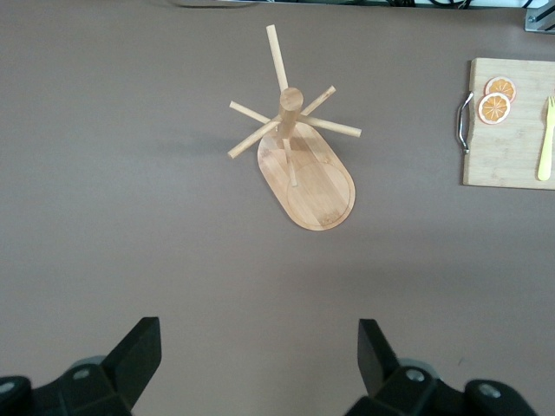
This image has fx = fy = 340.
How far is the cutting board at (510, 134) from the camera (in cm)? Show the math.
Physical span ≈ 23.7 cm
Endpoints: (508, 186), (515, 60)
Span in pixels = √((515 − 508)² + (186 − 60)²) = 126 px
Distance = focal length × physical span / span in pixels = 340 × 23.7 / 126 = 64.0 cm
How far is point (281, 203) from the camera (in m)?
0.629
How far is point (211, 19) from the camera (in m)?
0.620
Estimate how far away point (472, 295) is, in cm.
65.8
